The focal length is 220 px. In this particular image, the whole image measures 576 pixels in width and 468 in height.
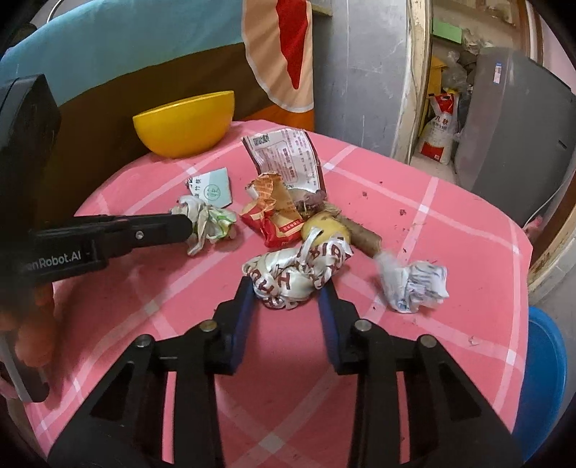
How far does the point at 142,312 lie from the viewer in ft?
0.361

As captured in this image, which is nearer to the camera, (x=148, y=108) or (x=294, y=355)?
(x=294, y=355)

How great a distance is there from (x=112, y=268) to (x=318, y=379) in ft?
0.533

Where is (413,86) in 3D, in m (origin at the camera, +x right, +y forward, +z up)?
(0.321, 0.393, 0.353)

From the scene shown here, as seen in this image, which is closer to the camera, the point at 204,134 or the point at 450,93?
the point at 204,134

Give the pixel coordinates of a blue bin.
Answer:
(544,378)

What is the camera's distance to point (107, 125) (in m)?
0.186

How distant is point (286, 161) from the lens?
0.506 feet

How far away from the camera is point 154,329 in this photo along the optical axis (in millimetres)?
103

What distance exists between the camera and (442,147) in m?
1.065

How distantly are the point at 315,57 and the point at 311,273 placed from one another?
619 mm

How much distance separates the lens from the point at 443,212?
0.161 m

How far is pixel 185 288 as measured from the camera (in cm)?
12.5

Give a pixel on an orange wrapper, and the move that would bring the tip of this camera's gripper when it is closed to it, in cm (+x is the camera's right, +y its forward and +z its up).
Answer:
[274, 212], offset (-0.7, 0.6, 4.6)

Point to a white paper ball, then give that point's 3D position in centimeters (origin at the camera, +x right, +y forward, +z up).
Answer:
(414, 284), at (7.0, 10.1, -3.0)

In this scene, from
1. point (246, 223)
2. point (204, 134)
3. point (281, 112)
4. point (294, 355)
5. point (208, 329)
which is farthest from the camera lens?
point (281, 112)

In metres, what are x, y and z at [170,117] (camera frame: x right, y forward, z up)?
(-0.116, 0.183, 0.114)

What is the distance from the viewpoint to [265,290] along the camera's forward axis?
10.8 centimetres

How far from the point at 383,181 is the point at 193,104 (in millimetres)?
204

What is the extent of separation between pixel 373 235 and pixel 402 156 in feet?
1.777
